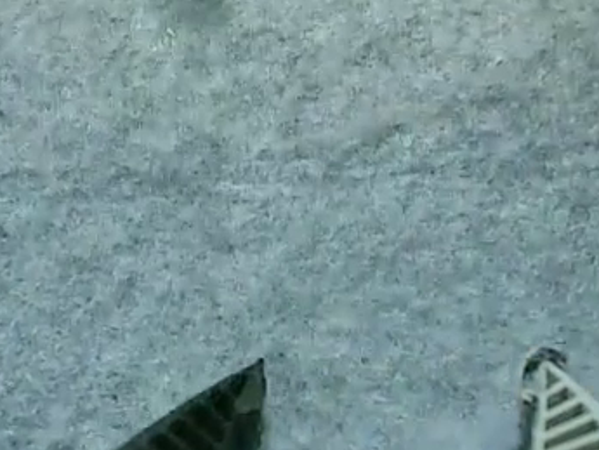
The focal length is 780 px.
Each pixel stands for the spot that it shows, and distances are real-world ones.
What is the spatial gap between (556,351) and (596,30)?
0.259 ft

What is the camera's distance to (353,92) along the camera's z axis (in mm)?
199

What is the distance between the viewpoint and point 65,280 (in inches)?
7.69

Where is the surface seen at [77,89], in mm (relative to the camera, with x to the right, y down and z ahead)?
(-59, -36, 209)

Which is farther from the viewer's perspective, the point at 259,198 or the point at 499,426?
the point at 259,198

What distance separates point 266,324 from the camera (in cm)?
18.6

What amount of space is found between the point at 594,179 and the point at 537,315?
3.5 centimetres

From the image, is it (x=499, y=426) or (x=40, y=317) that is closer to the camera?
(x=499, y=426)

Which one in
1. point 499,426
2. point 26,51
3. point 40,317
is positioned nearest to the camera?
point 499,426

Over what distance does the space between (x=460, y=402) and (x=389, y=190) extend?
53 mm

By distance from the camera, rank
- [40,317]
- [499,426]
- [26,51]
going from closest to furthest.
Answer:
1. [499,426]
2. [40,317]
3. [26,51]

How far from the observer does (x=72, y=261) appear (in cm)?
19.6

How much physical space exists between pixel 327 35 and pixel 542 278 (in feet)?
0.266

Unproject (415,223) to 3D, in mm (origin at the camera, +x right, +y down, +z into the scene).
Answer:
(28, 0, 188)

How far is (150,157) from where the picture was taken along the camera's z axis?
201mm

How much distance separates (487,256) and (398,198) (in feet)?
0.082

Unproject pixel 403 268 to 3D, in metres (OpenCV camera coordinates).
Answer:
(0.025, 0.010, 0.186)

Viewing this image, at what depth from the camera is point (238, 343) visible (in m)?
0.186

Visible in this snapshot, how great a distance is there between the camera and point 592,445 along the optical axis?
0.104 m

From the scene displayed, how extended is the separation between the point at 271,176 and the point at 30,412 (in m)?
0.083

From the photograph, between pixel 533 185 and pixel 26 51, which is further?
pixel 26 51

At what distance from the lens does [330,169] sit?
0.194 metres

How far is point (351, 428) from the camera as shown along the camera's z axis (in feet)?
0.582
